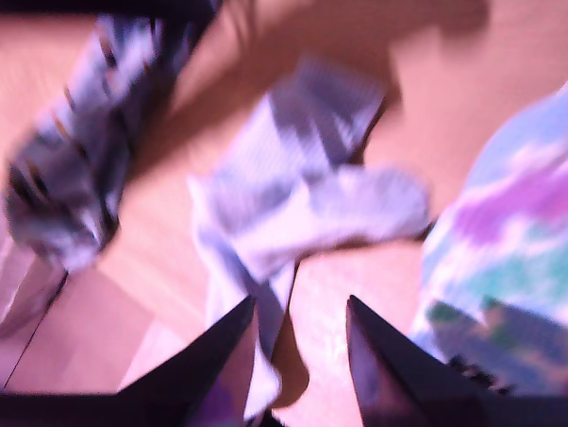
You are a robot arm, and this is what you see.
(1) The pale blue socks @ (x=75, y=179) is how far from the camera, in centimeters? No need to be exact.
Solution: Approximately 33 centimeters.
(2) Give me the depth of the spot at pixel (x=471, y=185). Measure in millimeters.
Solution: 219 millimeters.
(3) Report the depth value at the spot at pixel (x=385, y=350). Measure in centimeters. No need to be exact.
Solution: Estimated at 9 centimeters.
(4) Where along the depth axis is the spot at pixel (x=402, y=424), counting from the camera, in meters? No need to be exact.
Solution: Somewhere near 0.08 meters.
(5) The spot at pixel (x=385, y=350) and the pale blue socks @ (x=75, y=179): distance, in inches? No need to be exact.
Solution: Somewhere around 12 inches.
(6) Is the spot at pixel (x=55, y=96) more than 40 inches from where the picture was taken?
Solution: No.
